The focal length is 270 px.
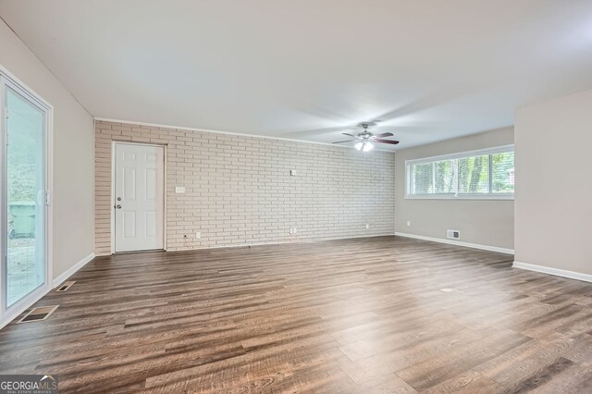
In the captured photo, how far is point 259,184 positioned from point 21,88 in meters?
4.13

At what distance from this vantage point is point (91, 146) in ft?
15.2

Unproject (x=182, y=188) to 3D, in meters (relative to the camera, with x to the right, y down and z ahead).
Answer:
(-2.32, -0.18, 5.48)

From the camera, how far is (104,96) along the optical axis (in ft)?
12.5

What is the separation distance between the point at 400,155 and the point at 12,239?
26.1ft

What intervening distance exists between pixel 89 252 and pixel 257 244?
308 cm

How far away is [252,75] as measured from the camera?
3.12 m

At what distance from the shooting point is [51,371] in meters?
1.66

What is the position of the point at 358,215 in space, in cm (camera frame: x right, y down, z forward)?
(174, 50, 746)

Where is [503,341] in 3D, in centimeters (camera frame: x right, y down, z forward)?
(159, 111, 204)

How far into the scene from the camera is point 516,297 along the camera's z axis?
2.97 m

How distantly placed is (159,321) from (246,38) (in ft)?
8.61

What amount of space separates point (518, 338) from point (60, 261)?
489cm

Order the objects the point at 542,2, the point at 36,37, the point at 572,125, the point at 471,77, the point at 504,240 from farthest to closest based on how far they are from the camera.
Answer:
the point at 504,240, the point at 572,125, the point at 471,77, the point at 36,37, the point at 542,2

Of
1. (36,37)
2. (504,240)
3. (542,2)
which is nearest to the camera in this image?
(542,2)

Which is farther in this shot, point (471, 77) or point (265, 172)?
point (265, 172)

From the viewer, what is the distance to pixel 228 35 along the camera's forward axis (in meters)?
2.35

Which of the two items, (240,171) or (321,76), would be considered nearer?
(321,76)

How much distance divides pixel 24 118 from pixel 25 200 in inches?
32.1

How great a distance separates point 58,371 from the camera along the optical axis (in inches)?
65.3

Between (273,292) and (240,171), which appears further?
(240,171)

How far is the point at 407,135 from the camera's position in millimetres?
6000

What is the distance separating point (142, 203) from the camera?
5.28 metres
